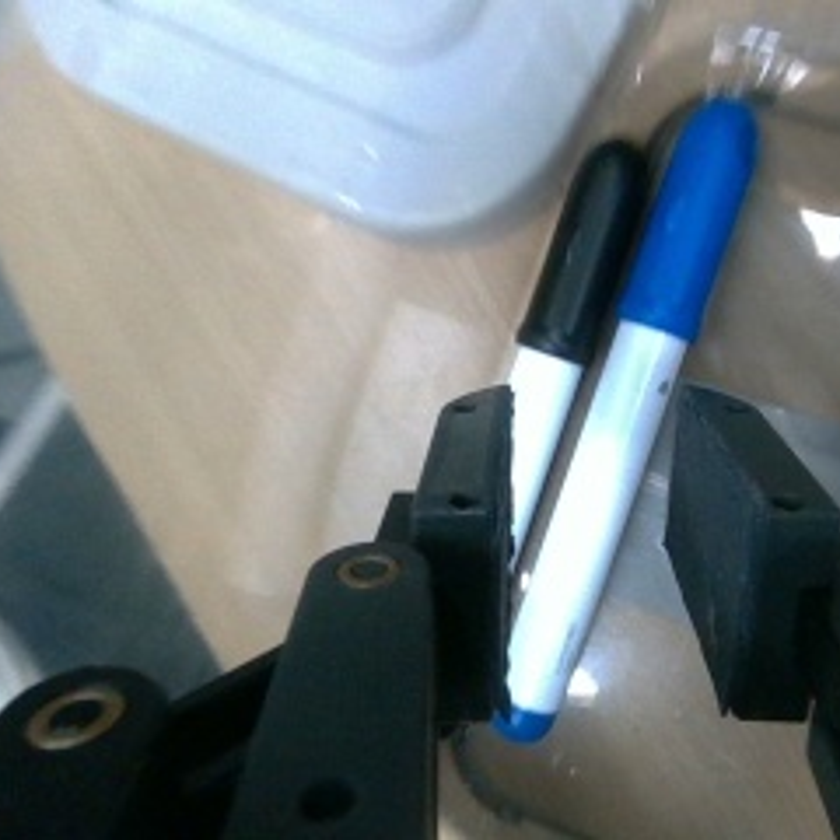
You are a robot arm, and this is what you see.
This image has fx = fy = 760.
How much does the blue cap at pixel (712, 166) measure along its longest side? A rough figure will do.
roughly 5 centimeters
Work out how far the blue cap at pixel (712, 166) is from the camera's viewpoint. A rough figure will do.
roughly 15 centimeters
